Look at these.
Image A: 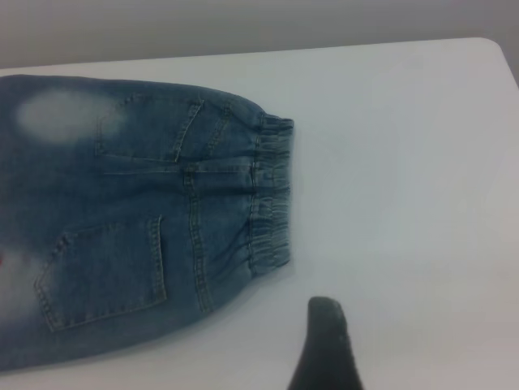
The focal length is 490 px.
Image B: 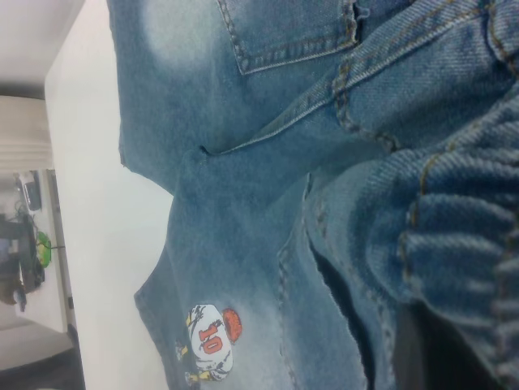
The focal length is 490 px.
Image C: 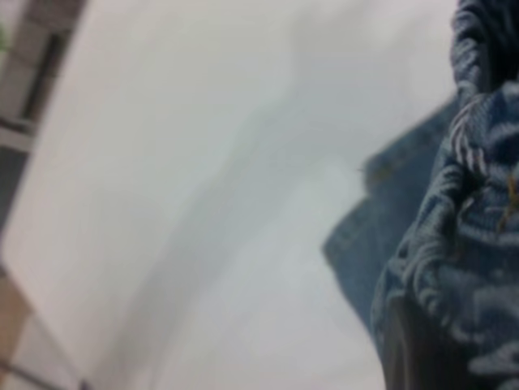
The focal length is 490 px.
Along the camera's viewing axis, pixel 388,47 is 34.9 cm out.
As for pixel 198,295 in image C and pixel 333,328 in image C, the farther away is pixel 198,295 in image C.
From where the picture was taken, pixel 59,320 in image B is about 185.6 cm away.
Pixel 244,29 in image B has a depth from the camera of 34.2 cm.
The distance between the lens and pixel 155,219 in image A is 53.6 cm.
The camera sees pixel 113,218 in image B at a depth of 66.7 cm.
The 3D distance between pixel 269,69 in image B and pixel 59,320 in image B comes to 178.2 cm.
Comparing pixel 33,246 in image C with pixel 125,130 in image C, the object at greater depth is pixel 33,246 in image C.
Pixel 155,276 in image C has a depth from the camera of 47.8 cm.
